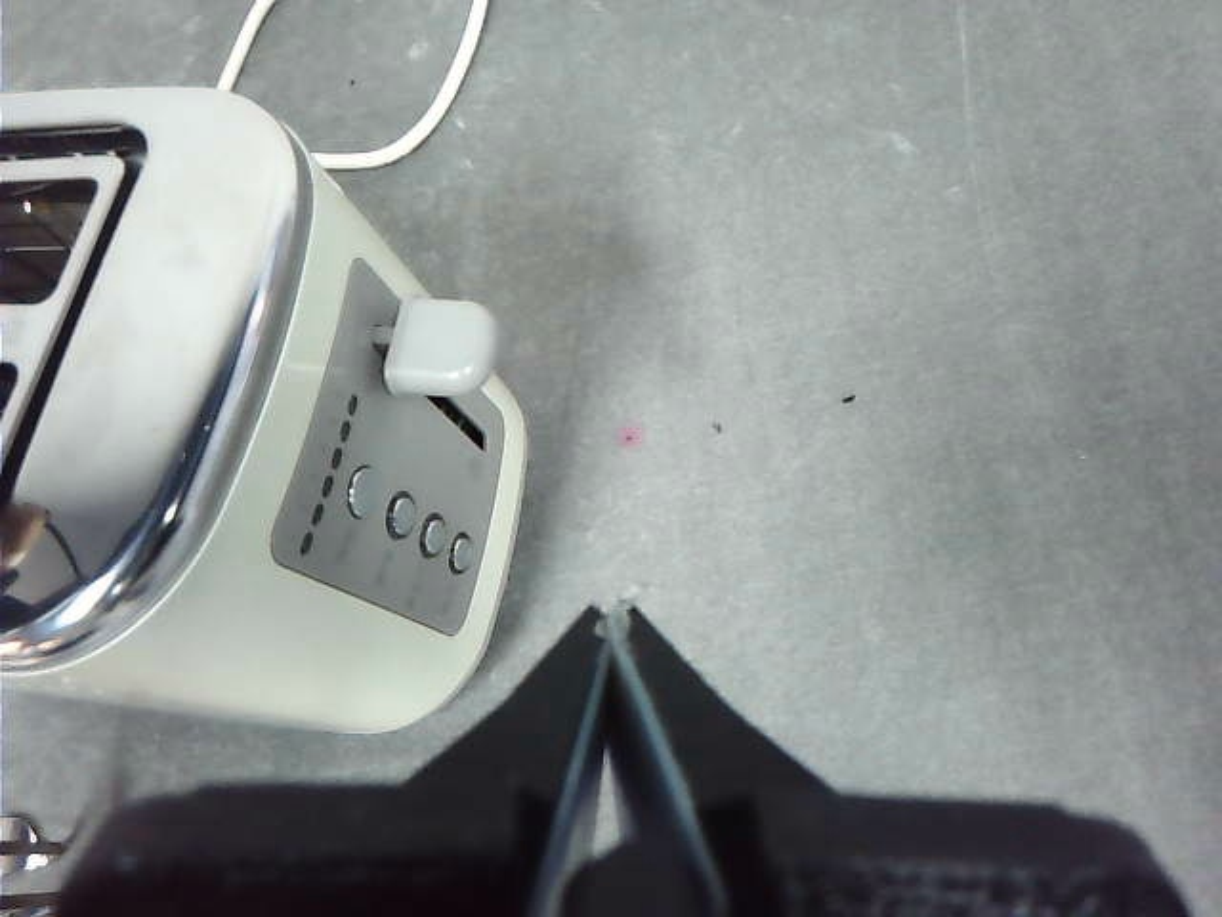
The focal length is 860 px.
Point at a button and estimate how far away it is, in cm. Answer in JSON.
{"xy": [440, 346], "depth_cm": 23.4}
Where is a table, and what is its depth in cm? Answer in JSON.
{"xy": [915, 285], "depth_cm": 35.4}
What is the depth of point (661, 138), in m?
0.414
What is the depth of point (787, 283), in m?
0.369
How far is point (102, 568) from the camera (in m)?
0.180
